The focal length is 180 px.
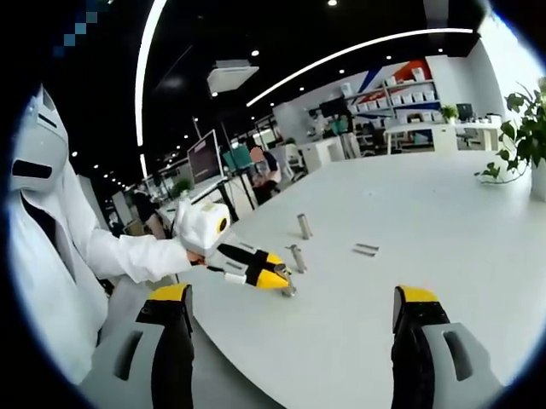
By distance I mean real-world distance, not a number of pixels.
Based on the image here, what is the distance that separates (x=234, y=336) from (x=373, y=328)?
0.701 ft

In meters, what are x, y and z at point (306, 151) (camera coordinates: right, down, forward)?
(0.476, -1.244, 3.795)

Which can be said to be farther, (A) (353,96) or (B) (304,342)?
(A) (353,96)

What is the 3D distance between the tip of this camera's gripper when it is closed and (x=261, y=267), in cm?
15.1

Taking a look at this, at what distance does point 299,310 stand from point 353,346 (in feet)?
0.36

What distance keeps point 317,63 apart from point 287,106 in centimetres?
231.1

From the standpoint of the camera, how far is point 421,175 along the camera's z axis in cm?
54.8

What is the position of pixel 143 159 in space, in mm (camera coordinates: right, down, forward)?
(-4046, -1386, 3861)

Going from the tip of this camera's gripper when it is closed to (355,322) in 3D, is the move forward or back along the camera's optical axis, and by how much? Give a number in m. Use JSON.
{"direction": "forward", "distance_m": 0.074}

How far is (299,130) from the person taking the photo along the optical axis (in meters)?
5.82

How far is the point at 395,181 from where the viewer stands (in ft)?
1.89

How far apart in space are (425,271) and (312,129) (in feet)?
20.04

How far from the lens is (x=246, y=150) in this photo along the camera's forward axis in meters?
2.04

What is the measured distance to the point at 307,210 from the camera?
61.3 centimetres

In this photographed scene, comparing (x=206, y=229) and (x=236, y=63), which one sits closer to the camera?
(x=206, y=229)

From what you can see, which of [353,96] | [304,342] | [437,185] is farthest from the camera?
[353,96]

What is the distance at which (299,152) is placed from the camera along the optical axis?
156.75 inches

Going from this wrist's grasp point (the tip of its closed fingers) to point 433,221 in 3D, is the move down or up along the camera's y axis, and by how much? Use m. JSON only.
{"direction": "up", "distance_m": 0.030}

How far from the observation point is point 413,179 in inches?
21.25

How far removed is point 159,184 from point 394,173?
5.26 m

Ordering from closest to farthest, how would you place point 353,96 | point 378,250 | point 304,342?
point 304,342, point 378,250, point 353,96

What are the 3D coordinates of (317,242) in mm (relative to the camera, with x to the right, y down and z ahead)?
(79, 82, 421)

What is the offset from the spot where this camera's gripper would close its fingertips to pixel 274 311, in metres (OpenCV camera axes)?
(-0.022, 0.113, 0.143)

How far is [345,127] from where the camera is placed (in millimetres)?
3892

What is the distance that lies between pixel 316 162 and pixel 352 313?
12.371 ft

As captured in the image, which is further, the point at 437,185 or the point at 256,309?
the point at 437,185

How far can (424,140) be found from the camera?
11.511 ft
